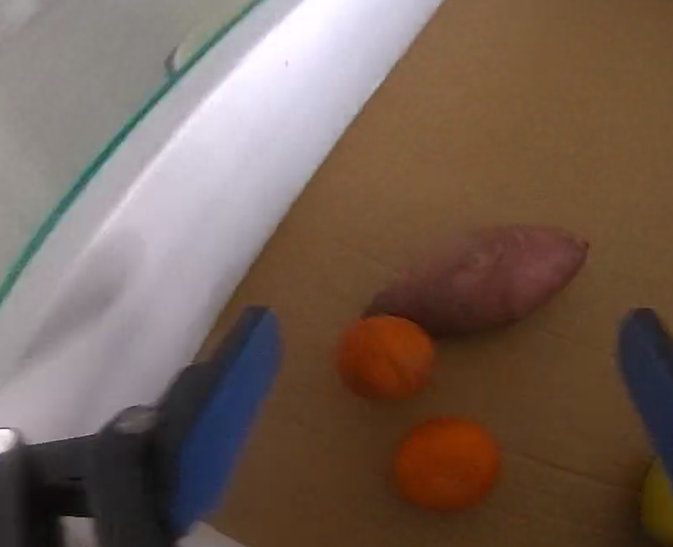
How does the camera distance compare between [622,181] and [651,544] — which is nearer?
[651,544]

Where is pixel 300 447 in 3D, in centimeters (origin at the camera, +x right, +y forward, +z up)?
(-1.5, 18.4, -6.3)

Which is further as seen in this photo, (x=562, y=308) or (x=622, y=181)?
(x=622, y=181)

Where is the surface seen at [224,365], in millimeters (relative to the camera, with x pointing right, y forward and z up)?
(-25, 114, -21)

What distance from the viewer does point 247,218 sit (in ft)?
0.620

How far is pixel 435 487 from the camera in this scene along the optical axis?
0.155m

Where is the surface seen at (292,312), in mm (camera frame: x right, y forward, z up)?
(-17, 207, -16)

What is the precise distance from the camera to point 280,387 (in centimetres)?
19.4

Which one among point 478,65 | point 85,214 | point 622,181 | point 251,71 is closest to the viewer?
point 85,214

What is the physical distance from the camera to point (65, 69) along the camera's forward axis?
118.2cm

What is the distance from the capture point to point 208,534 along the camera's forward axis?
0.171 metres

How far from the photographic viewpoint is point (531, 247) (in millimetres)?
175

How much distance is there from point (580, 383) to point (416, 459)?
75 mm

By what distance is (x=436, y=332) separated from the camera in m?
0.192

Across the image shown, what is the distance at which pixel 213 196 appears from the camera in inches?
6.27

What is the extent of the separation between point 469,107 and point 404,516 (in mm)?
192

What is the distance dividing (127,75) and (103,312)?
1.223m

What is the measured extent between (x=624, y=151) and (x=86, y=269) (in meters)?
0.243

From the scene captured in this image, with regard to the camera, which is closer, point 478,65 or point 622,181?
point 622,181

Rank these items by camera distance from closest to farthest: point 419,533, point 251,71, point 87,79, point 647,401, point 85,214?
point 647,401, point 85,214, point 251,71, point 419,533, point 87,79

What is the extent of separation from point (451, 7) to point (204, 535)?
305 mm

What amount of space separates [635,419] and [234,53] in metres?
0.192

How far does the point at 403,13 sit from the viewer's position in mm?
235
